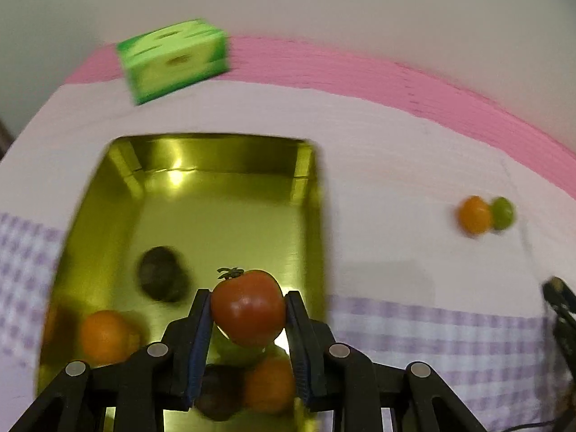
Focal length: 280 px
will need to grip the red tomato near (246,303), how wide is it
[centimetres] 3.0
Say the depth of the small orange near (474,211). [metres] 0.194
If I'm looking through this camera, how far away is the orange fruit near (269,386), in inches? 5.2
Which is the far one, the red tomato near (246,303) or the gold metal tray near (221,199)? gold metal tray
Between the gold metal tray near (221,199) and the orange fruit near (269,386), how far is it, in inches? 5.9
